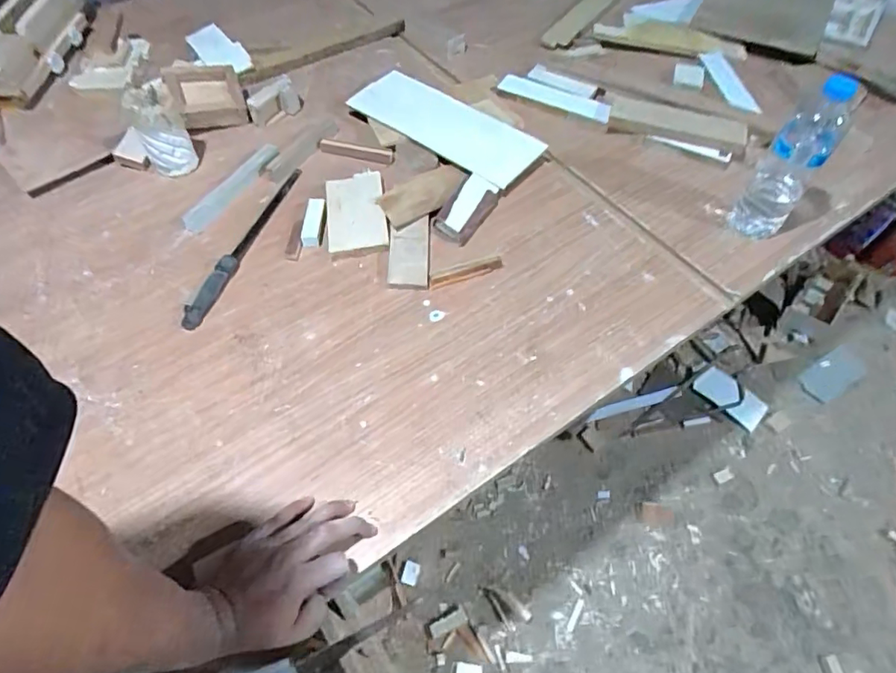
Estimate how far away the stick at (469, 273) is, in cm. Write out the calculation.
Edge pixels: (428, 281), (502, 261)
Actual span ≈ 10.0 cm
Span in the image = sqrt((502 - 428)^2 + (281 - 261)^2) = 77 px
Focal length ≈ 540 px
Depth = focal length * actual span / span in the image = 540 * 10.0 / 77 = 70.1 cm
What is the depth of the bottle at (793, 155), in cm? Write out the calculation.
Edge pixels: (850, 77), (741, 235)
Actual span ≈ 24.3 cm
Span in the image = sqrt((850 - 741)^2 + (235 - 77)^2) = 192 px
Depth = focal length * actual span / span in the image = 540 * 24.3 / 192 = 68.3 cm
